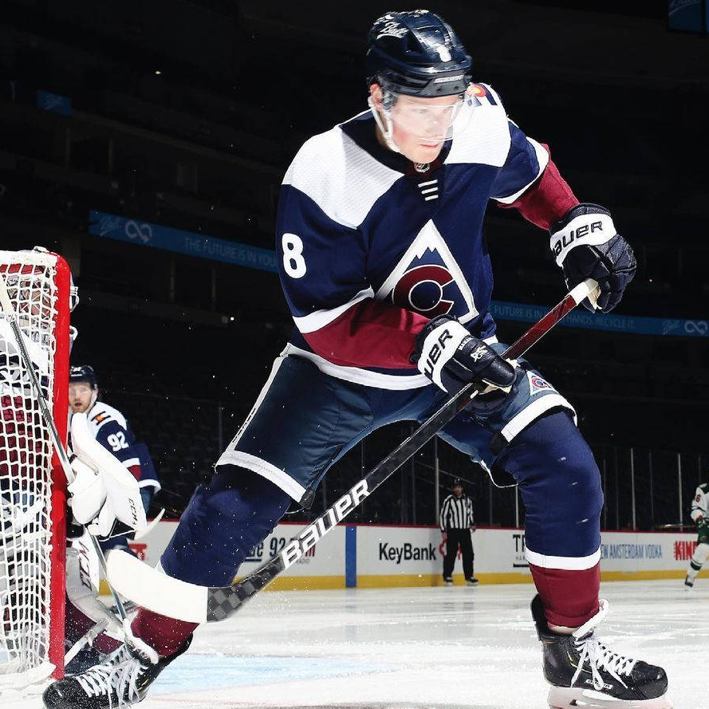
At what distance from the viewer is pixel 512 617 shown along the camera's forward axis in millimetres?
6122

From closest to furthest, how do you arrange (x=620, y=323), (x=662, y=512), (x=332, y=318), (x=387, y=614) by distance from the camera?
(x=332, y=318)
(x=387, y=614)
(x=662, y=512)
(x=620, y=323)

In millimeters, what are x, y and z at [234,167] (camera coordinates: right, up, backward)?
(-1919, 2994, -18433)

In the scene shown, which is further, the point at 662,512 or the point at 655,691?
the point at 662,512

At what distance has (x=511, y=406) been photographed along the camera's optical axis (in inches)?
87.3

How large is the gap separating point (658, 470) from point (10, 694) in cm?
1287

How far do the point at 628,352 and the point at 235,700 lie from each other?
2101cm

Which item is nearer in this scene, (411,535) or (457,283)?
(457,283)

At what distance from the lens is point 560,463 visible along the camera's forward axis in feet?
7.18

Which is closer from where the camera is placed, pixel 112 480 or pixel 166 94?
pixel 112 480

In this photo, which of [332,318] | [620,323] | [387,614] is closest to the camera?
[332,318]

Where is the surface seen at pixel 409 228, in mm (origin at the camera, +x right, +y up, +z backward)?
(106, 242, -2203)

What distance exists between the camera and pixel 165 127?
16.2 meters

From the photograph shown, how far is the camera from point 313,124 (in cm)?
1907

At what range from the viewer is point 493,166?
7.62 ft

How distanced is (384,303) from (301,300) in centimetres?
16

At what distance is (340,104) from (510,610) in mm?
14340

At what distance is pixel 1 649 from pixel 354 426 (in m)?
0.92

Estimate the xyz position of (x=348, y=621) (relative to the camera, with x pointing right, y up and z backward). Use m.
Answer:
(-0.03, -1.38, -5.92)

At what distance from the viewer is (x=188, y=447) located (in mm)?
11483

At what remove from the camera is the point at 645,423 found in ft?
66.9

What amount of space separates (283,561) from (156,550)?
7102 mm

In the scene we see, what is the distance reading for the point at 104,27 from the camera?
16.2 meters
